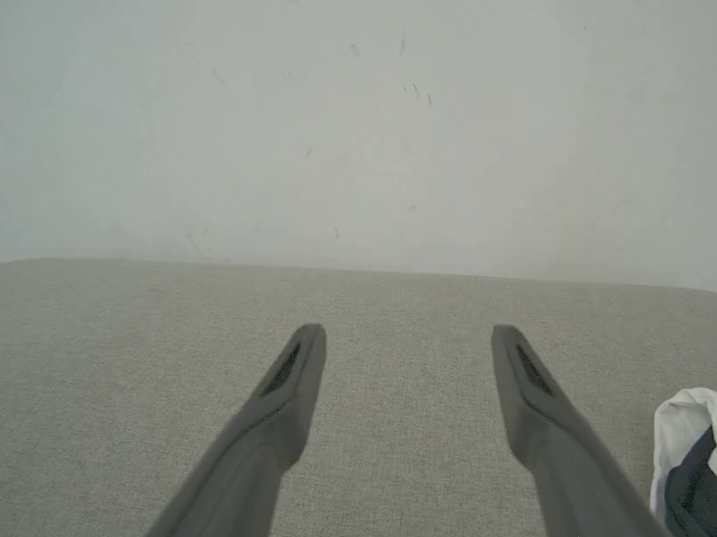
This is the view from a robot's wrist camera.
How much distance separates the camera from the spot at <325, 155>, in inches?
Around 25.4 in.
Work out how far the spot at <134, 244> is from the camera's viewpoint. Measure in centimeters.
82.6 cm, roughly.
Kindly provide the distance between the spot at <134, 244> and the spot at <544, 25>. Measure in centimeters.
Around 74.2 cm, point to point.
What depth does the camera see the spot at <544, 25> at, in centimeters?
The camera is 49.1 cm from the spot at <544, 25>.
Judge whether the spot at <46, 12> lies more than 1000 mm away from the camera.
nope
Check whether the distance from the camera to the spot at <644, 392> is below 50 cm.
yep
